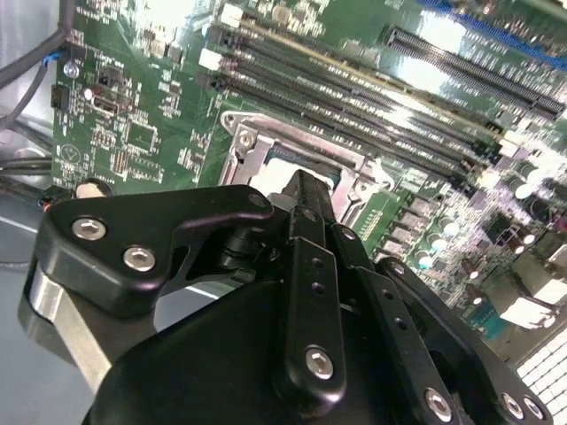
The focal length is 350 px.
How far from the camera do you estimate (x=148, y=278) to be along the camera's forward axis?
0.220ft

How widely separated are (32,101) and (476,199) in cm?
26.4

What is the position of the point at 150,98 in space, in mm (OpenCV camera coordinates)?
(-73, -62, 192)

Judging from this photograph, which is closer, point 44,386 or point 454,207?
point 44,386

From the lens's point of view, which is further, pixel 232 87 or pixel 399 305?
pixel 232 87

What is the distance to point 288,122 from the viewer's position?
0.189 metres

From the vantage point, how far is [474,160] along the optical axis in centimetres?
18.4

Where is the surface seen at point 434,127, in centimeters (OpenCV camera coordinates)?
(7.9, -4.3, 18.2)

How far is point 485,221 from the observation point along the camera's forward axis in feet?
0.679

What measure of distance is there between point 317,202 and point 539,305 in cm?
15.4

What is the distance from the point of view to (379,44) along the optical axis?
0.549 feet

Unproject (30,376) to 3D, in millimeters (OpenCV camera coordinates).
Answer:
(-121, 80, 167)

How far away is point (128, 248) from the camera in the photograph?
7.1 centimetres

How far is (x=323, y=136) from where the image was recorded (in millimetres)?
190

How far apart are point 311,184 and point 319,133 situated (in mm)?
51

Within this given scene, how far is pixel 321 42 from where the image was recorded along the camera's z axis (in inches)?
6.66

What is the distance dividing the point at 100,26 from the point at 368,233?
0.187 meters

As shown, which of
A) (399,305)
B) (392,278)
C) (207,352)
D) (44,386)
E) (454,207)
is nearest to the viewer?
(207,352)

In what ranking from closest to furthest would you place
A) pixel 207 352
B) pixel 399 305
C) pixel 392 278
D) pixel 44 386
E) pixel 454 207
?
pixel 207 352 → pixel 399 305 → pixel 392 278 → pixel 44 386 → pixel 454 207

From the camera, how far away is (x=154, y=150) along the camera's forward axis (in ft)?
0.678

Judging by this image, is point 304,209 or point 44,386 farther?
point 44,386

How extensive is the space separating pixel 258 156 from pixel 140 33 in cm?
8.6

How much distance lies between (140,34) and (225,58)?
0.050 m
